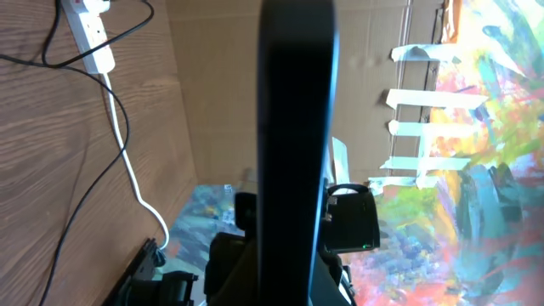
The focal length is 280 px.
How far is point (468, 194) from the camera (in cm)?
107.7
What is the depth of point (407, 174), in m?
1.06
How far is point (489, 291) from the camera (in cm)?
125.5
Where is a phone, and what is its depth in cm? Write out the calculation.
Pixel: (293, 127)
Edge pixels: (258, 152), (326, 153)
Span in the image = sqrt((326 - 258)**2 + (153 - 152)**2) = 68 px
Real span ~ 1.2 cm
Depth = focal length * real span / span in the image = 280 * 1.2 / 68 = 4.9 cm
